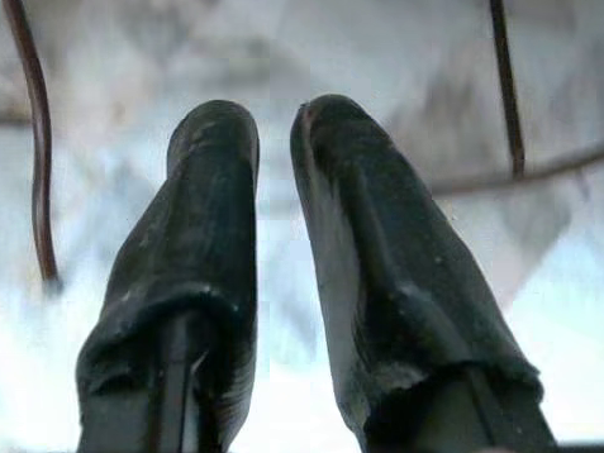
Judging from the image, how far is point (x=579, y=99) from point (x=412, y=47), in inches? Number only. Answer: 11.4
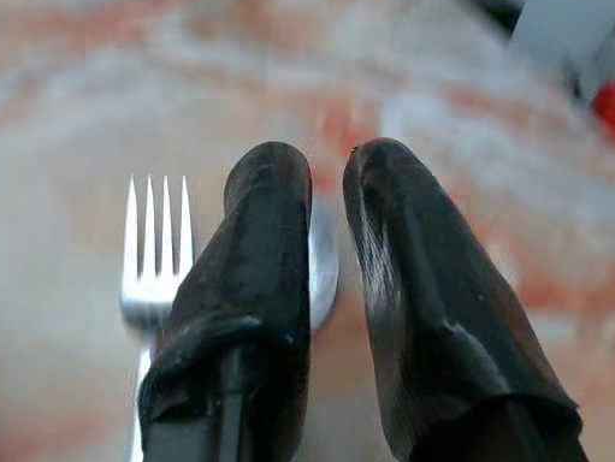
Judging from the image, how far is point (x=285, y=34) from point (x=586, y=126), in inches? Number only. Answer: 7.7
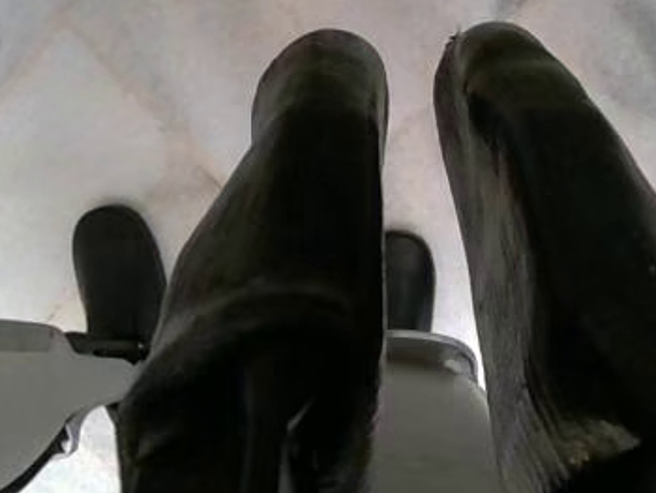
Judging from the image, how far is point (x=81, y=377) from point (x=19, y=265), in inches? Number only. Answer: 9.7
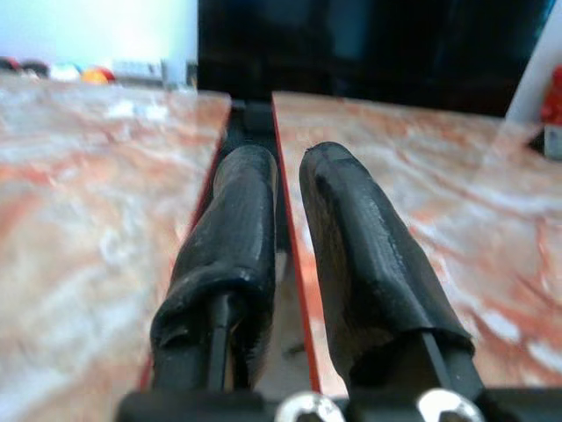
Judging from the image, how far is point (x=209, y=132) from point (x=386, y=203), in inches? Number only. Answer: 21.6
